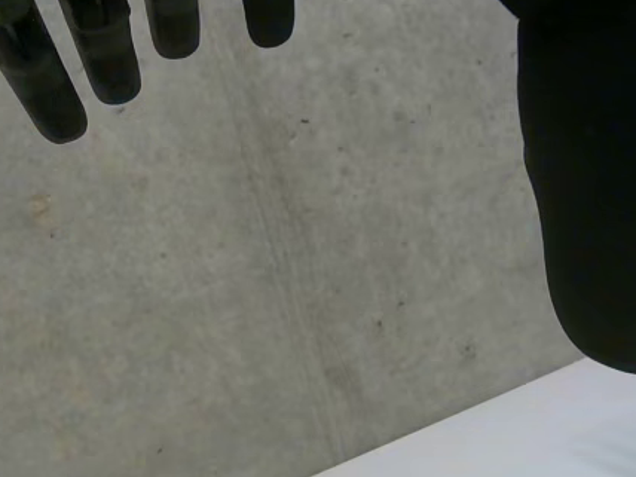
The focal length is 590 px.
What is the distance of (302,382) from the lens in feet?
2.352

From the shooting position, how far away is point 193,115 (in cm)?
68.4

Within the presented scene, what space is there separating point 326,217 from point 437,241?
0.159m

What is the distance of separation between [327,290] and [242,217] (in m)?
0.140

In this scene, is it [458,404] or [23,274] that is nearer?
[23,274]

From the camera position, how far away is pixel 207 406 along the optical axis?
0.678 m

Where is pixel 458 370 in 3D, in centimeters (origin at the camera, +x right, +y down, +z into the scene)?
(18.8, 17.9, 78.7)

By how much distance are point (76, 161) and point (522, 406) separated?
24.64 inches

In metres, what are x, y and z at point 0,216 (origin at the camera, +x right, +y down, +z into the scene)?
(-0.342, -0.024, 0.613)

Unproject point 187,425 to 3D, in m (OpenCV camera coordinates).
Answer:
(-0.154, 0.221, 0.670)

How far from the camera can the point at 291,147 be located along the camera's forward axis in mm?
721

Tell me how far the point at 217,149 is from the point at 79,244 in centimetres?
19.2

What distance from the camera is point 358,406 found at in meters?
0.740

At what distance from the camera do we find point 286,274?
71.4cm

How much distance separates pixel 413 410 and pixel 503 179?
337 millimetres

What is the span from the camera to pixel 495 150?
0.813 m

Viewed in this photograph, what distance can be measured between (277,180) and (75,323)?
287mm

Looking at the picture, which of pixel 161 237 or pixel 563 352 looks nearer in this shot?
pixel 161 237

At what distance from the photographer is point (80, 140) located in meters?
0.643

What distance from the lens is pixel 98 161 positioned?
647 millimetres
